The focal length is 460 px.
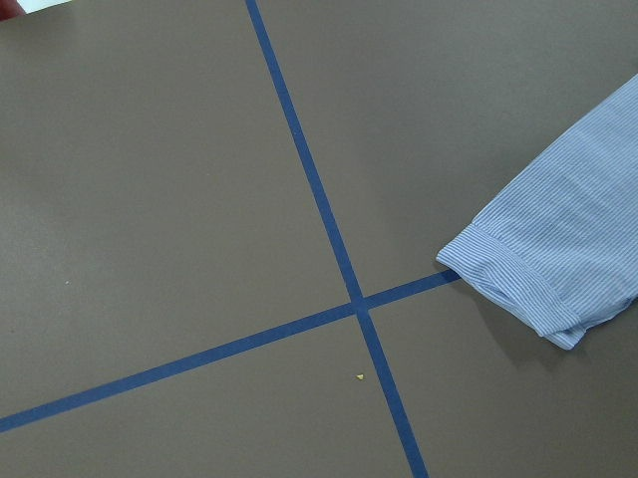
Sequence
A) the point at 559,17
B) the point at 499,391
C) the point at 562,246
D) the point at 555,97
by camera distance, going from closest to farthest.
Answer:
1. the point at 499,391
2. the point at 562,246
3. the point at 555,97
4. the point at 559,17

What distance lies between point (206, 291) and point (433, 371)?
0.19m

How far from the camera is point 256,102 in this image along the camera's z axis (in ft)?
1.41

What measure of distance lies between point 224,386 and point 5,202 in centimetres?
25.9

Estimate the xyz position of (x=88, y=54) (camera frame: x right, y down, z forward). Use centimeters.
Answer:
(-22.9, -18.6, 45.8)

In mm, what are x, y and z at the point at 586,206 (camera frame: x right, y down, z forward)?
(217, -29, 376)

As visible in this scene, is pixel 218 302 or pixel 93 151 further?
pixel 93 151

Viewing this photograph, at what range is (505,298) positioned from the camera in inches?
13.85

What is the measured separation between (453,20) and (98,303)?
413 mm

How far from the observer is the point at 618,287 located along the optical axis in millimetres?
348

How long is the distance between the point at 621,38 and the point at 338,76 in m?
0.27

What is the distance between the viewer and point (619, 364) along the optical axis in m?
0.34

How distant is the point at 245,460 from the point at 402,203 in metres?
0.23

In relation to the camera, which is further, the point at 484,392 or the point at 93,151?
the point at 93,151

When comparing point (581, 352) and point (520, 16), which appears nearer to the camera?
point (581, 352)

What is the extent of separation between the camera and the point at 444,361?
1.132 ft

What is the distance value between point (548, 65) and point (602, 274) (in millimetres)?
202

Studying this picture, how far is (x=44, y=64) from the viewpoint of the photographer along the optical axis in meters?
0.46

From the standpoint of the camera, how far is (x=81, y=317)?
371 mm

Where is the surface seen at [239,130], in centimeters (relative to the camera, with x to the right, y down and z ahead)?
(-7.2, -10.0, 42.0)

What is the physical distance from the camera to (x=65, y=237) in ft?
1.29

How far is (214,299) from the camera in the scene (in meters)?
0.37

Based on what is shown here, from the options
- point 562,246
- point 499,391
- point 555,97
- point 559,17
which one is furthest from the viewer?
point 559,17
